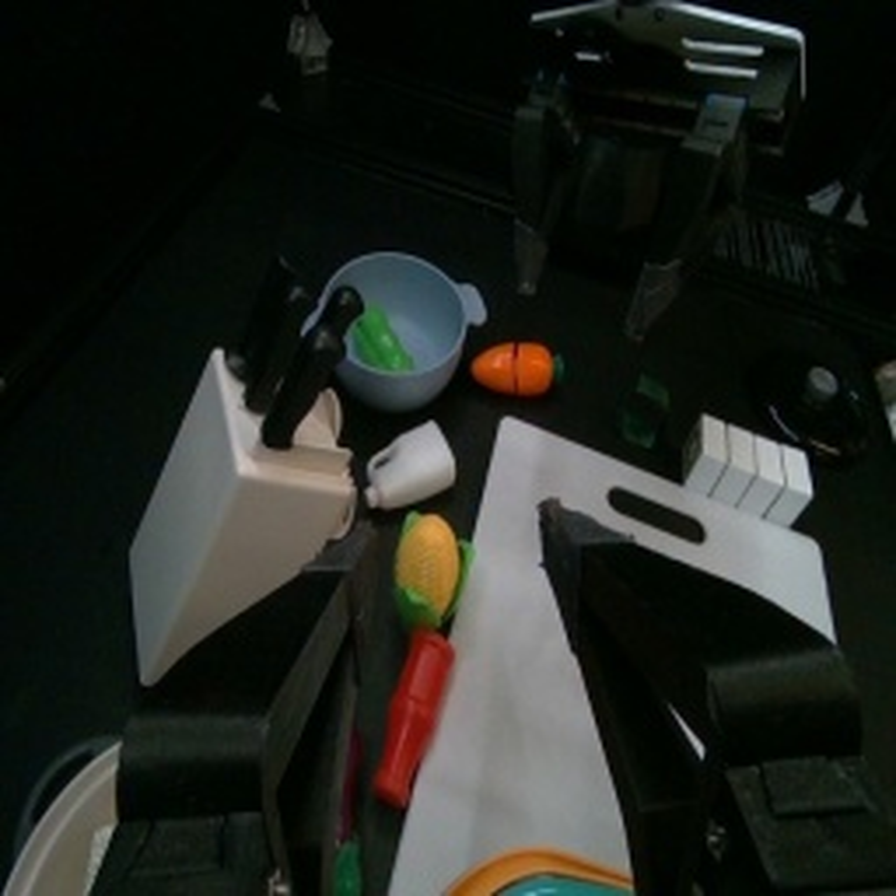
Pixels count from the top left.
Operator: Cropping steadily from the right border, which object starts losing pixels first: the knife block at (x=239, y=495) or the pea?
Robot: the pea
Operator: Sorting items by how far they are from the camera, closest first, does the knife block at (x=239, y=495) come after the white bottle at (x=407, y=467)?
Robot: no
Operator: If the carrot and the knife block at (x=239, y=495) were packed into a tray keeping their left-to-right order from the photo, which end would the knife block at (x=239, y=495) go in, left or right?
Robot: left
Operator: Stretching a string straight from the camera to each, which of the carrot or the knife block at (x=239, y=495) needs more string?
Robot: the carrot
